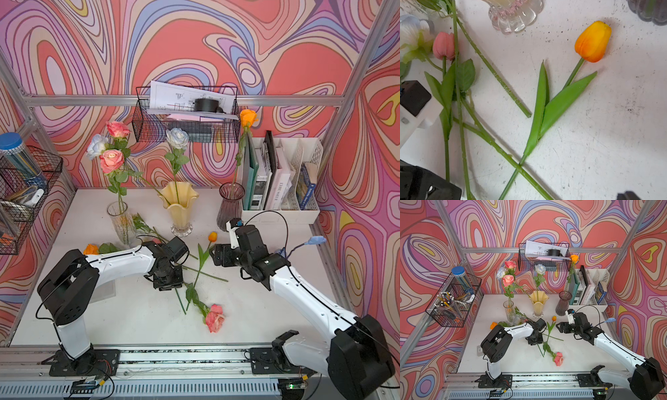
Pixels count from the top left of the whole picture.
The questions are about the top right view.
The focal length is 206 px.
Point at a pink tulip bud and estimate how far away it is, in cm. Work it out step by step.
Location: (443, 45)
Opposite edges: (442, 57), (445, 33)
Size in pixels = √((445 - 442)² + (57 - 33)²) = 24 px
Actual size ≈ 3.8 cm
Depth = focal length · actual size / size in pixels = 206 · 3.8 / 24 = 32.6 cm
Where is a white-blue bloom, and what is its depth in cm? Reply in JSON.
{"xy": [405, 36], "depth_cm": 33.0}
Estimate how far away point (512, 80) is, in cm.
29.5
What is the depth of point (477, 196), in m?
0.268
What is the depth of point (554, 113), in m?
0.246
